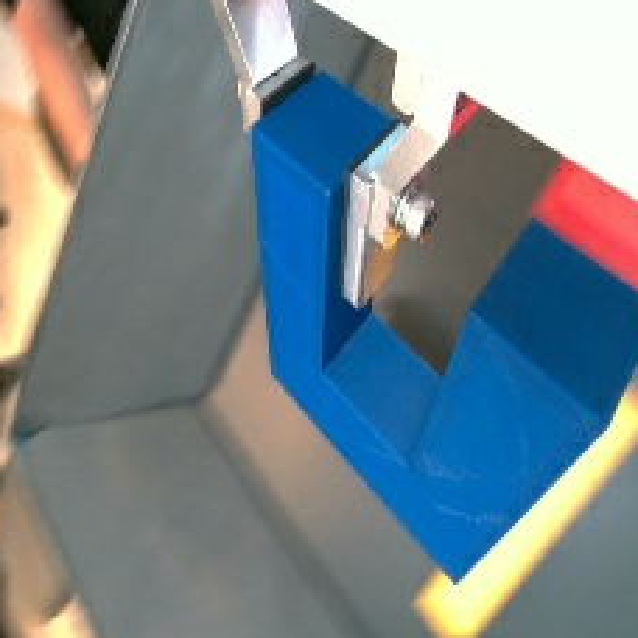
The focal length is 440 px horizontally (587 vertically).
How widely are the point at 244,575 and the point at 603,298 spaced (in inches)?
17.58

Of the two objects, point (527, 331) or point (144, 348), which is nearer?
point (527, 331)

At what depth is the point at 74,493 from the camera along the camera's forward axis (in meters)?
0.483

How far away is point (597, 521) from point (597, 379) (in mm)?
332

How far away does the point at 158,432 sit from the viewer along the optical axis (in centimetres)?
53.6

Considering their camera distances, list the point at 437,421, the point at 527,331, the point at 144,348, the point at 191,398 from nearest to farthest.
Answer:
the point at 527,331
the point at 437,421
the point at 144,348
the point at 191,398

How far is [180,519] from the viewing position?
48.7 cm

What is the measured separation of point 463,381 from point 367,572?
1.258 ft

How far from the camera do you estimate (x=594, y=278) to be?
0.105 meters

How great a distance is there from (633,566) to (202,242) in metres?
0.447

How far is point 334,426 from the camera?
0.569 feet

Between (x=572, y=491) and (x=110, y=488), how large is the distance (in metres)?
0.465

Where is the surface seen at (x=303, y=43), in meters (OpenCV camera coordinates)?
(-0.016, -0.211, 0.448)

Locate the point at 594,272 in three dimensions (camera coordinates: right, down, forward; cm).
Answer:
(6.5, -0.8, 10.5)

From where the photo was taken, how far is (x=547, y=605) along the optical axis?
0.371 meters

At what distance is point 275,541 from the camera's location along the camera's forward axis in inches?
19.23

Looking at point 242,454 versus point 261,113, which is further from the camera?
point 242,454

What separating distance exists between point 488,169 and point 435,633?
329 mm

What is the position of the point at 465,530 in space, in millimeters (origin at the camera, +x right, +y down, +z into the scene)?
(46, 50, 138)

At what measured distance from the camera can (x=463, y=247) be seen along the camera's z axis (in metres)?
0.410

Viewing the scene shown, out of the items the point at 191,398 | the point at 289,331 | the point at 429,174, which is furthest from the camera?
the point at 191,398

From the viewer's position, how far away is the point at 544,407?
3.74 inches

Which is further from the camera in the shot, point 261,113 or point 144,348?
point 144,348
